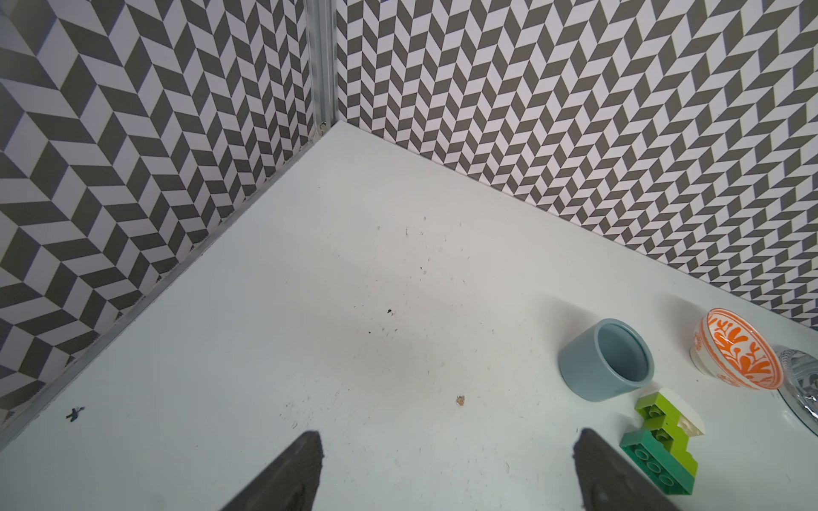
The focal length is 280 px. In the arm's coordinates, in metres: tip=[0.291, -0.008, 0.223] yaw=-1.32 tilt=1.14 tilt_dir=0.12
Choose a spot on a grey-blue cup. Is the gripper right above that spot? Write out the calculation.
Grey-blue cup: at (600, 364)
Where the gripper would land: (369, 482)
Error right in the picture ≈ 0.228 m
Error up in the picture ≈ 0.100 m
Picture right, in the arm's axes = (cos(yaw), sin(yaw)) = (cos(-1.32), sin(-1.32)) = (0.248, -0.969)
Picture up, in the arm's axes = (-sin(yaw), cos(yaw)) = (0.969, 0.248)
Move = error right × picture right + error up × picture up = 0.228 × (0.248, -0.969) + 0.100 × (0.969, 0.248) = (0.153, -0.196) m
New position = tip + move = (0.291, -0.008) + (0.153, -0.196) = (0.444, -0.204) m
Distance to move = √(0.153² + (-0.196)²) = 0.249 m
Lined up (within 0.02 m)? 0.249 ≥ 0.02, so no
